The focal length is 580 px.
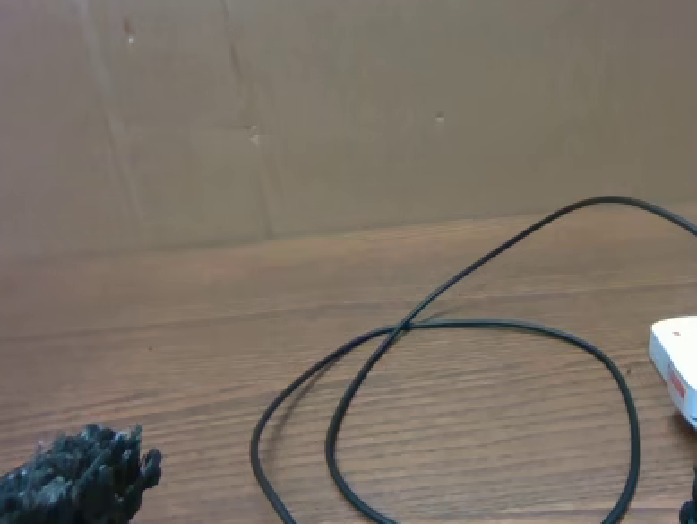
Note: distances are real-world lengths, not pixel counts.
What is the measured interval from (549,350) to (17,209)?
0.593 metres

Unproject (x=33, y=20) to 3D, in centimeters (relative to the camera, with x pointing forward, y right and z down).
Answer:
(59.2, -29.9, -23.2)

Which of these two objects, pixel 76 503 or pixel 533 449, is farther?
pixel 533 449

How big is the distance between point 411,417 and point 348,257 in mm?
245

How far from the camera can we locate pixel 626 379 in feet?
1.182

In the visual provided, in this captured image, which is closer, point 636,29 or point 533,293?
point 533,293

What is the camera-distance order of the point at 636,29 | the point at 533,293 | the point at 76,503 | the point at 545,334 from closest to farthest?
1. the point at 76,503
2. the point at 545,334
3. the point at 533,293
4. the point at 636,29

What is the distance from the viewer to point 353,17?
1.799 feet

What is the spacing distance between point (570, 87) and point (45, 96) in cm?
52.8

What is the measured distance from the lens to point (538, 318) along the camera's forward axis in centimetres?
43.9

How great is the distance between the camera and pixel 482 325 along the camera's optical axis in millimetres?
443

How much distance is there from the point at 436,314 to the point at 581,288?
0.124m

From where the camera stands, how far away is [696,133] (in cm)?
54.8

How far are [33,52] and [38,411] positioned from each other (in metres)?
0.360

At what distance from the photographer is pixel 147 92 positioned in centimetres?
60.9

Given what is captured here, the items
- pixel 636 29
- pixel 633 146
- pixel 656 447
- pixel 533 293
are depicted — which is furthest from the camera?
pixel 633 146

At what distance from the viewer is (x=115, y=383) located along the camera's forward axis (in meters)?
0.463

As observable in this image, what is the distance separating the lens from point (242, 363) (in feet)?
1.498

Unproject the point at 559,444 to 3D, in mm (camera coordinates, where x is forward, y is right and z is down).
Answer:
(325, 123, 105)

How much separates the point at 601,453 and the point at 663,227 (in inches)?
12.08

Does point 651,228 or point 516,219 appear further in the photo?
point 516,219

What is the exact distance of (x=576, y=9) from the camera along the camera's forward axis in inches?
20.21

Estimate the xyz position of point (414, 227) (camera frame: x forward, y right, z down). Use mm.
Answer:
(625, 74, -38)
